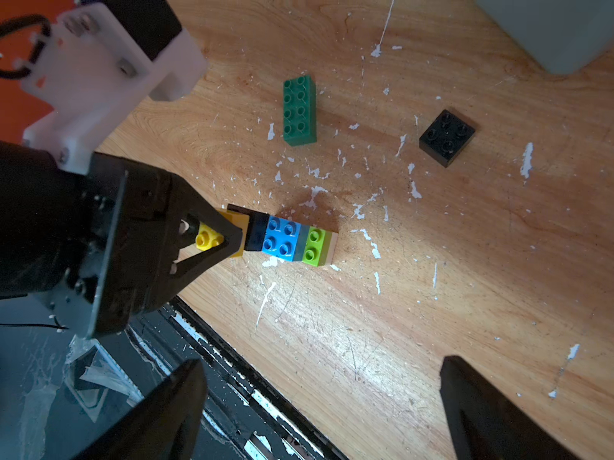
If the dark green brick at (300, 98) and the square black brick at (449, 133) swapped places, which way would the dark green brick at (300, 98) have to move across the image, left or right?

right

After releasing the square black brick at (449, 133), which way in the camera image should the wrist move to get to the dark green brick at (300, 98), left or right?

left

